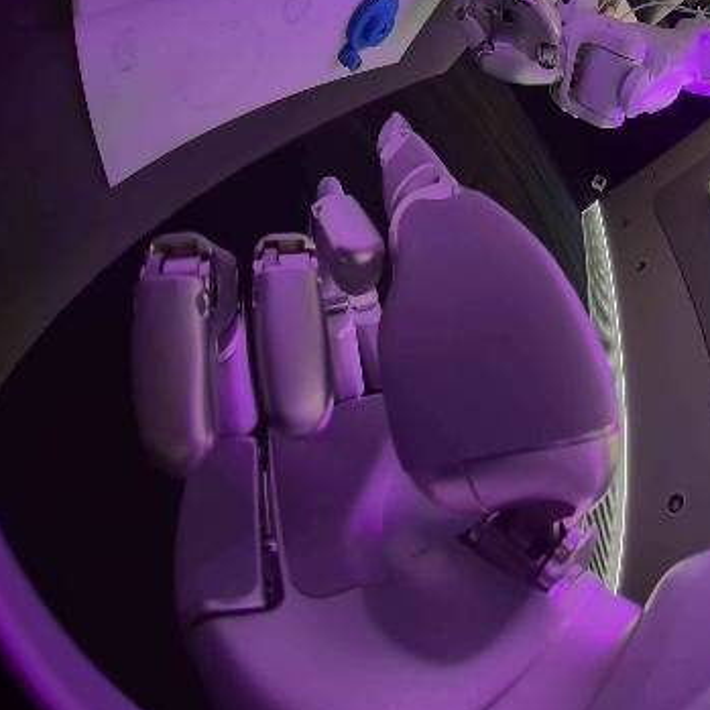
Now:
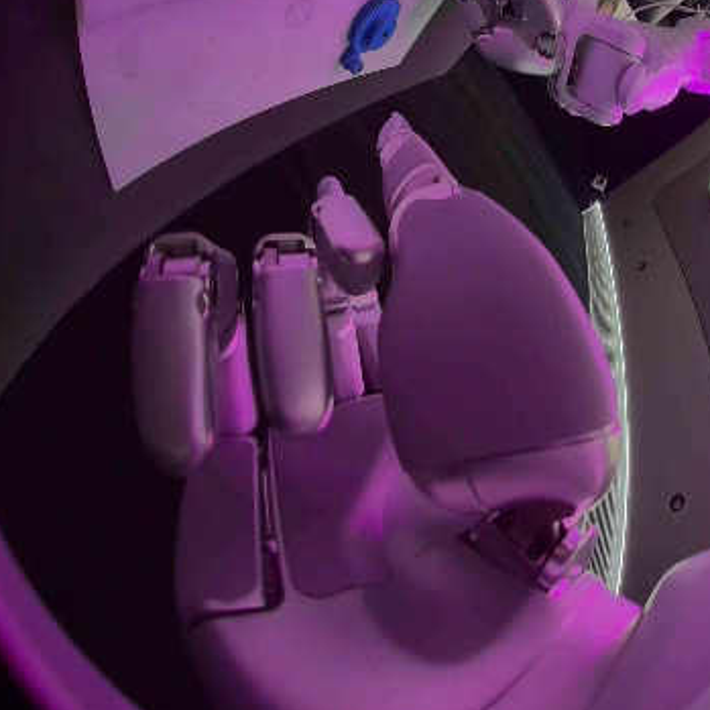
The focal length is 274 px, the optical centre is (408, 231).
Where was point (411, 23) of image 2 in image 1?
[410, 20]
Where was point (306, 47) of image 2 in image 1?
[304, 43]
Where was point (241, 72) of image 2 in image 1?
[238, 67]
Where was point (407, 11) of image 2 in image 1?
[406, 8]
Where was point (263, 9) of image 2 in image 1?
[260, 3]
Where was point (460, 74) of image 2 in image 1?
[459, 72]
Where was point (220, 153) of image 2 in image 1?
[218, 149]
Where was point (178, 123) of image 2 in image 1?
[174, 118]
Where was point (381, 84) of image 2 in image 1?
[380, 81]
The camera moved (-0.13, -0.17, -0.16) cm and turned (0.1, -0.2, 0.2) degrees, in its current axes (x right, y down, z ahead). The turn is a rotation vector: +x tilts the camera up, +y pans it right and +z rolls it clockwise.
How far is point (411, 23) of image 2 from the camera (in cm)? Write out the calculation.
Match in image 1: (410, 20)
Lens distortion: too large to triangulate
Estimated depth ≈ 32.7 cm
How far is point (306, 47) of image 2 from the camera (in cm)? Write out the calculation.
Match in image 1: (304, 43)
Lens distortion: too large to triangulate
Estimated depth ≈ 20.4 cm
